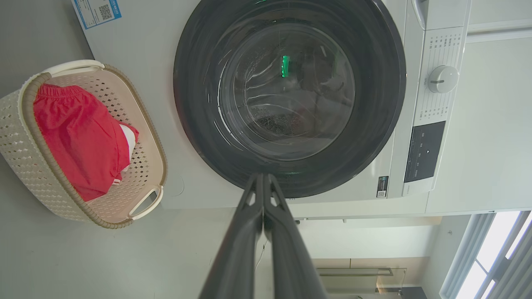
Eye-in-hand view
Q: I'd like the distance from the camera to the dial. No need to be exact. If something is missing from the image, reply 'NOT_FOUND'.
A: approx. 0.36m
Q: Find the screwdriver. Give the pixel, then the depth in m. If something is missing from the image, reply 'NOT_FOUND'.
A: NOT_FOUND
